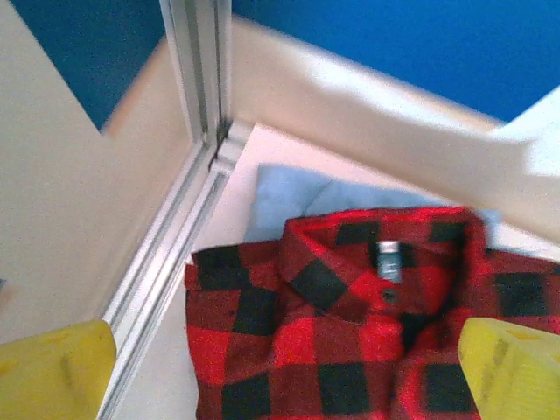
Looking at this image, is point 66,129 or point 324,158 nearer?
point 66,129

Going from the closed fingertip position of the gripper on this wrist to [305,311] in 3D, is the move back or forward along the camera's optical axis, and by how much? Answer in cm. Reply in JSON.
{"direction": "forward", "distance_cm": 17.3}

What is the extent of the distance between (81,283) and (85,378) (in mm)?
236

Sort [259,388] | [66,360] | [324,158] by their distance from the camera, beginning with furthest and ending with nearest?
[324,158] → [259,388] → [66,360]

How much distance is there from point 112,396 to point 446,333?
11.17 inches

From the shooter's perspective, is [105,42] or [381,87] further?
[381,87]

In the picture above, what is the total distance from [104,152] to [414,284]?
26.2cm

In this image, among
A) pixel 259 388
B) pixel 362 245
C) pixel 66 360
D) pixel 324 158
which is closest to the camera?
pixel 66 360

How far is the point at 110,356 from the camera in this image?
0.304 feet

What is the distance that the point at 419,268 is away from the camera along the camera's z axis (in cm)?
29.2

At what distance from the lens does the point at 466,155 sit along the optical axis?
33.3cm

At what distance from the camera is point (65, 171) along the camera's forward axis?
207 millimetres

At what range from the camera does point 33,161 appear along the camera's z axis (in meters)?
0.179

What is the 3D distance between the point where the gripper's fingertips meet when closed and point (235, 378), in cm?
17.1

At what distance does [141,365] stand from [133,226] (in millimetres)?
131

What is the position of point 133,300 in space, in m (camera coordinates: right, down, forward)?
(-0.144, 0.089, 0.336)

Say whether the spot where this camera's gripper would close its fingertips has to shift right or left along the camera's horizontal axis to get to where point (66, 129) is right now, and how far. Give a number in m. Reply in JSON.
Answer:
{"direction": "left", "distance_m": 0.123}

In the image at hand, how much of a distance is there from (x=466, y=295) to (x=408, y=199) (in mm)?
126

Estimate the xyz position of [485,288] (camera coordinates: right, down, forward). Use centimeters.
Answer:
(17.6, 6.8, 29.3)

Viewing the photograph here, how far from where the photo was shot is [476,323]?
8.6 centimetres

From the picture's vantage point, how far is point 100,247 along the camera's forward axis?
0.291 meters

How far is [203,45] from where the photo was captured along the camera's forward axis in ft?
0.961

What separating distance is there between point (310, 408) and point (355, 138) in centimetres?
25.8

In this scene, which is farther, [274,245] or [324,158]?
[324,158]

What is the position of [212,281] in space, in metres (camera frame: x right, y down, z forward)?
(-0.050, 0.053, 0.252)

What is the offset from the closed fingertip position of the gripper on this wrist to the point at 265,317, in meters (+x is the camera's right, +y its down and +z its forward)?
(-0.013, 0.047, 0.167)

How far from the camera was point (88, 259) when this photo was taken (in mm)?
281
